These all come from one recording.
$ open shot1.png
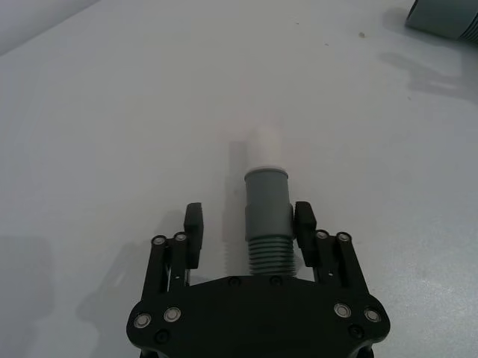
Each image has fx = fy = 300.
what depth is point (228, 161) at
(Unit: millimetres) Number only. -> 198
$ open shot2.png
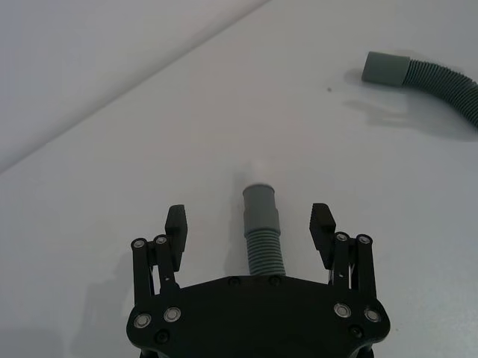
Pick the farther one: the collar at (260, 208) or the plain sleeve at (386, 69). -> plain sleeve
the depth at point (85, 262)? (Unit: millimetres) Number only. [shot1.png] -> 174
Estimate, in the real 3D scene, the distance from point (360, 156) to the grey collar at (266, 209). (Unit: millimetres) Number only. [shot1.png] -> 84
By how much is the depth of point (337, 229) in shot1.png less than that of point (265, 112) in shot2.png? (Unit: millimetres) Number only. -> 130
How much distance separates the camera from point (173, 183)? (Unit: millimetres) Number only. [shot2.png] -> 275
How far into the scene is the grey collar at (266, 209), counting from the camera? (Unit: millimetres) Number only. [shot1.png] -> 160
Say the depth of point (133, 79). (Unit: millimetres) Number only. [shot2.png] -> 356
